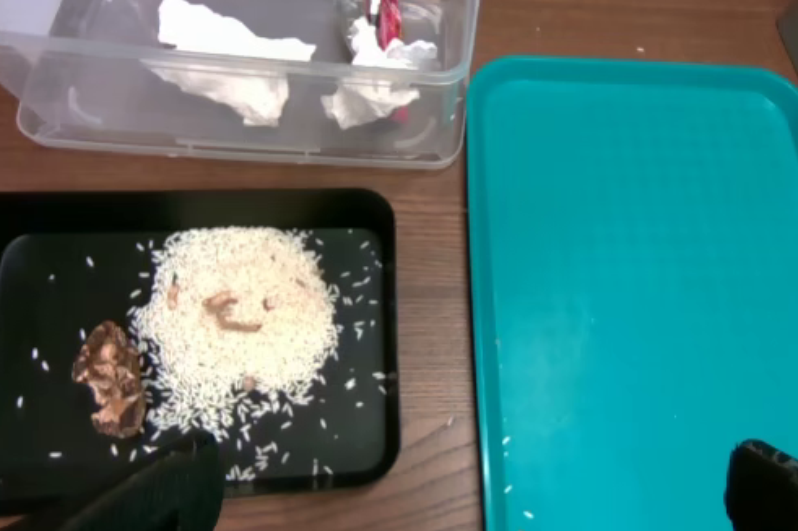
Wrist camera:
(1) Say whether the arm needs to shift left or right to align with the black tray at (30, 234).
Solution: Left
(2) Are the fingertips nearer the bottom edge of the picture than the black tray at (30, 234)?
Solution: Yes
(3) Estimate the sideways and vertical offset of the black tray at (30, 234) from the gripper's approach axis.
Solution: 29.9 cm to the left / 5.7 cm down
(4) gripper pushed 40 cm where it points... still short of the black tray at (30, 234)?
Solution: No
